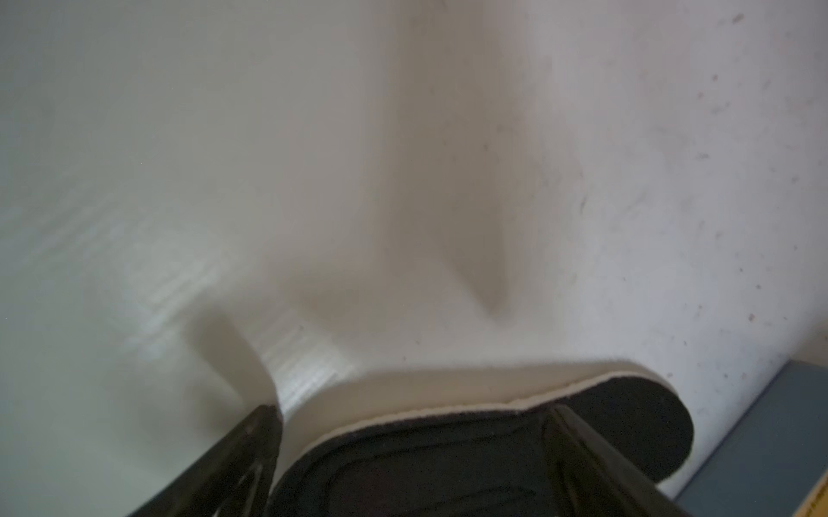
How far is the black insole displaced vertically from the end effector's aim, in the end effector frame? (in inches)
=> 1.7 down
Quick one: lateral offset from the jaws to the black insole? (in inches)
=> 0.7 right
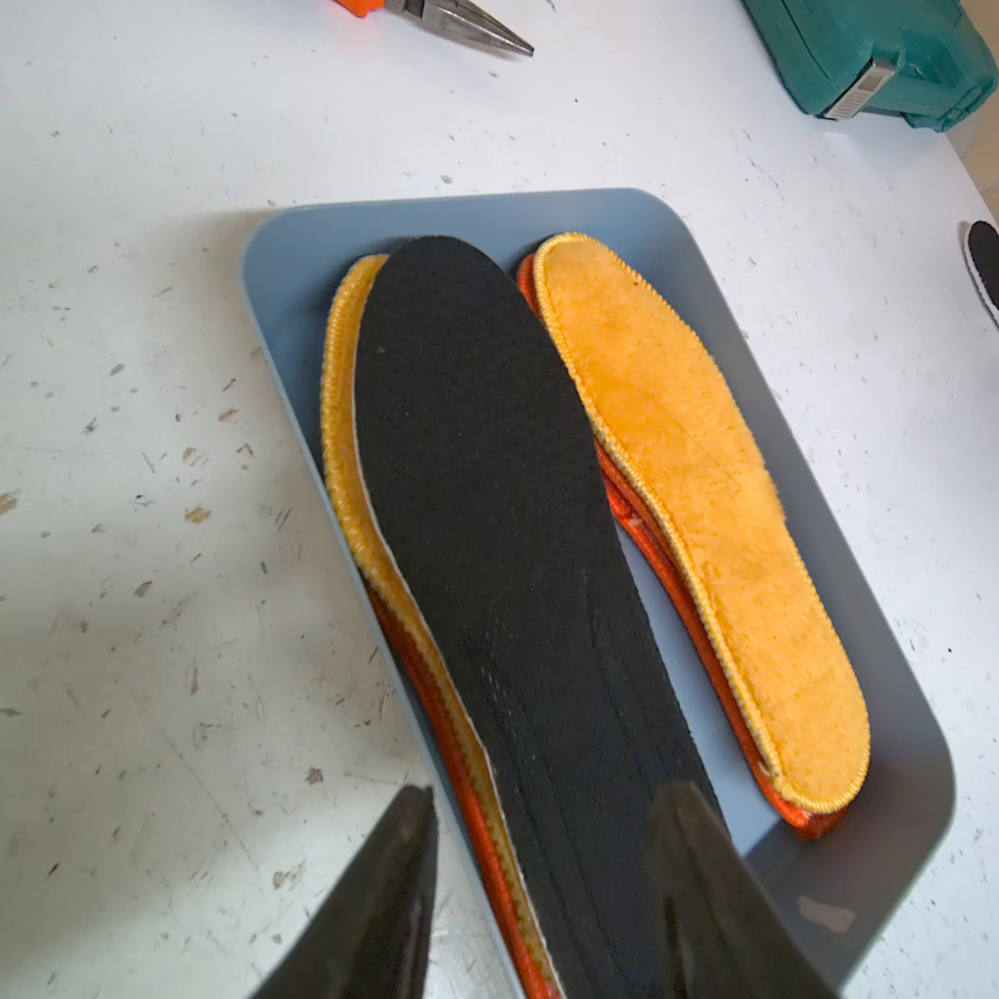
How far is the black insole at (477, 449) displaced vertically from the end effector's aim, in the end effector frame? (in inches)
=> 0.9 up
Quick one: lateral offset from the jaws to the black insole at (477, 449)? (in inches)
=> 0.9 left
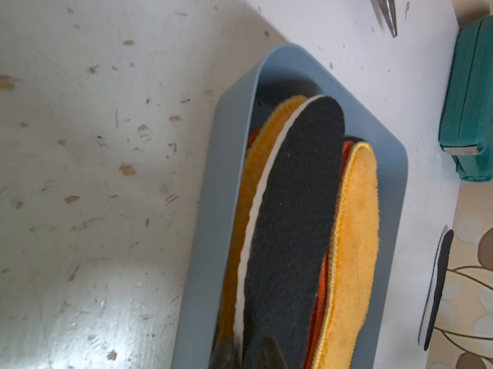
How far is the black insole at (291, 238) displaced vertically from the end effector's aim, in the end effector frame? (in inches)
=> 0.9 up
Quick one: lateral offset from the jaws to the black insole at (291, 238)? (in inches)
=> 0.8 right
